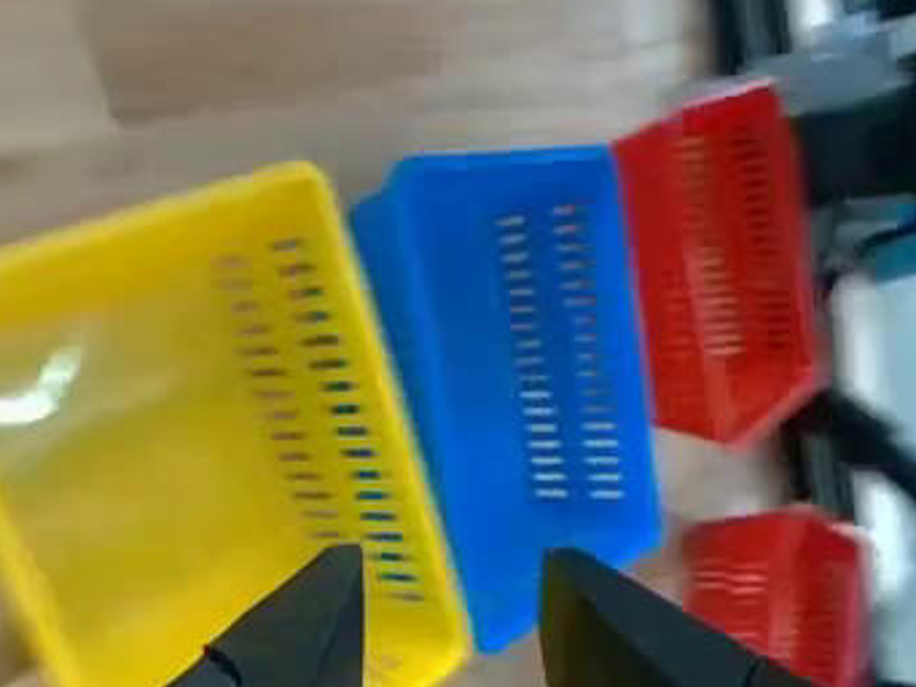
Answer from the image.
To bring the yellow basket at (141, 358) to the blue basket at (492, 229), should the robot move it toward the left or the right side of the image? right
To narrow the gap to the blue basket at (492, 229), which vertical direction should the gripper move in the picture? up
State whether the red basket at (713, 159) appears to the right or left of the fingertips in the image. right
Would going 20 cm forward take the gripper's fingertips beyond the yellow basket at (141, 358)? yes
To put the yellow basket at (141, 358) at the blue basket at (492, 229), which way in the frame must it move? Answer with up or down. up
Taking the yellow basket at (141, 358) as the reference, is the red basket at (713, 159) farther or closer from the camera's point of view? farther
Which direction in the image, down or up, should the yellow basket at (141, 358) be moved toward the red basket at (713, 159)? up
